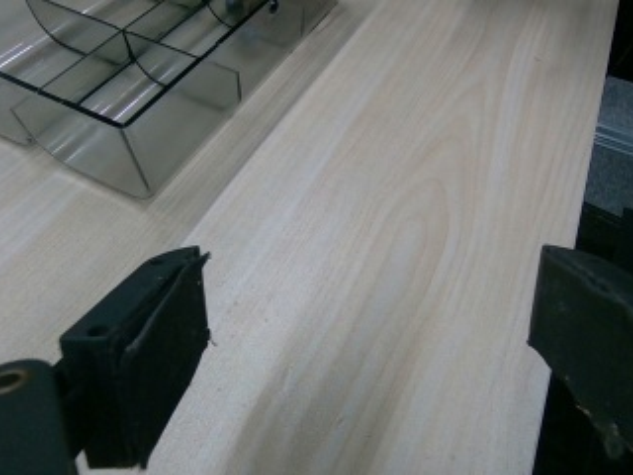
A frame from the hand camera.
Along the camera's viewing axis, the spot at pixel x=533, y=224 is 176 mm out.
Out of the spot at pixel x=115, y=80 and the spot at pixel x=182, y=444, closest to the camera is the spot at pixel x=182, y=444.
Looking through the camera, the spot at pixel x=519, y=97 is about 221 mm away.
